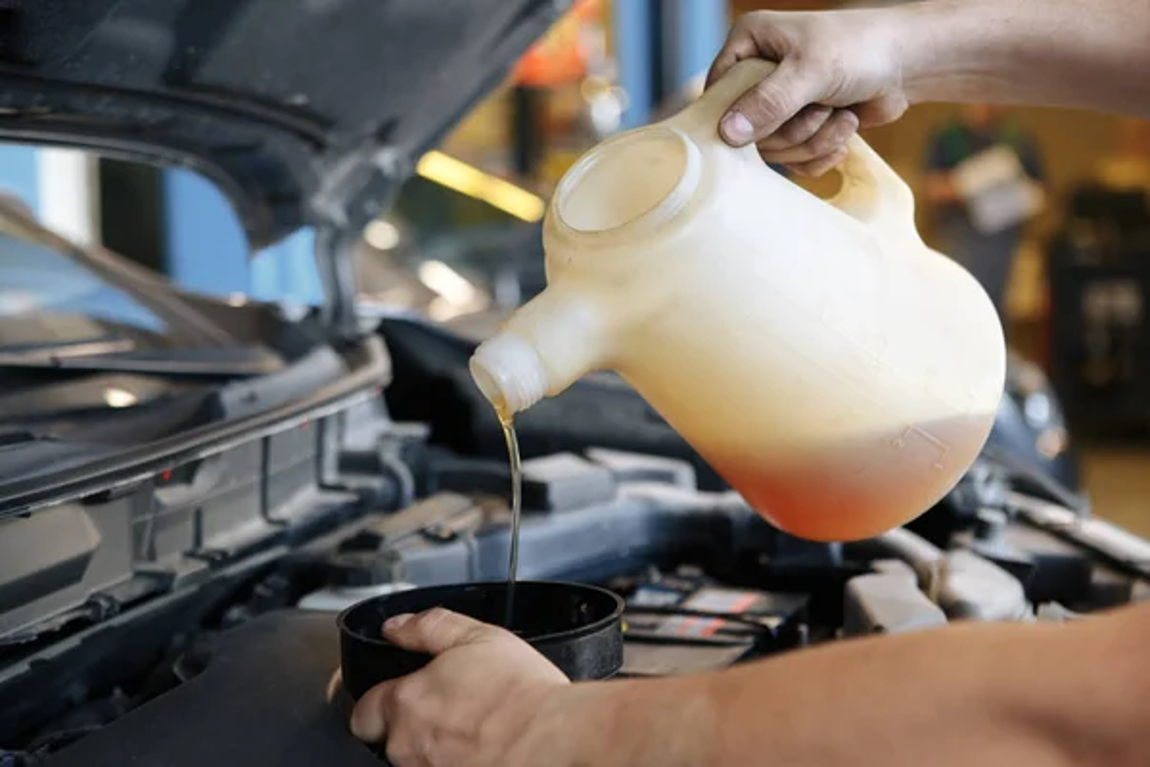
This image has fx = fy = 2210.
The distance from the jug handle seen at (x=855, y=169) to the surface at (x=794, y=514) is 0.23 m.
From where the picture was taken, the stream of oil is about 1.27 m away.
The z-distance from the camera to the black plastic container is 1.32 m.
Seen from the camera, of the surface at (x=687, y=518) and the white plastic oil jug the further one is the surface at (x=687, y=518).
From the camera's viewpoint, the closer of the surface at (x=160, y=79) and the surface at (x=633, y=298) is the surface at (x=633, y=298).
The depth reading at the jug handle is 1.42 m.
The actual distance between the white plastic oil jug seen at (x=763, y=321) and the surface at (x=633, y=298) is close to 0.08 m.
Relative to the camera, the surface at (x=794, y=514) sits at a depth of 1.36 m.
